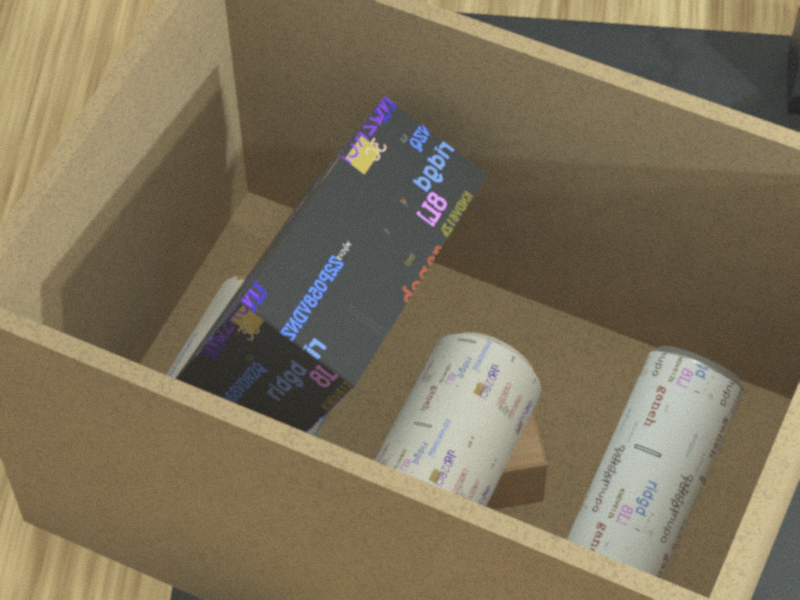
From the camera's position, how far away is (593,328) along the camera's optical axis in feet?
3.836

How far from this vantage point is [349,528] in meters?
0.921

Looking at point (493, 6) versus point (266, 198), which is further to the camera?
point (493, 6)

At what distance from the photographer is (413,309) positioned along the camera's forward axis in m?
1.177

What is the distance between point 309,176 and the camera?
1181 mm

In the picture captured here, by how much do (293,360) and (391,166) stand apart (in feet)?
0.412

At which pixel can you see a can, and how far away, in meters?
(658,460), 1.011 meters

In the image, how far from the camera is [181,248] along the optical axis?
1154 mm

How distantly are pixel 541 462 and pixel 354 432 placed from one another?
0.393 ft

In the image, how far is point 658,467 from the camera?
1.010 meters

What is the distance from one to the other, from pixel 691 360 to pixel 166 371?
0.314m

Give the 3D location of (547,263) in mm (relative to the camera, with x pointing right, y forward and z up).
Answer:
(84, 1142, 21)

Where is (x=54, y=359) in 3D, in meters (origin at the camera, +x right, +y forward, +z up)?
(-0.158, 0.917, -0.027)

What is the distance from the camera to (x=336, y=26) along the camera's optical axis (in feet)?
3.455

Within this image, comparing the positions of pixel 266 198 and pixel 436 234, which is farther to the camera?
pixel 266 198

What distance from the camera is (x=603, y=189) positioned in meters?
1.063

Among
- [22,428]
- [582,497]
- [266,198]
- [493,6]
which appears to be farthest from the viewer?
[493,6]

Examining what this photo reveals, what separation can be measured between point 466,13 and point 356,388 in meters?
0.293
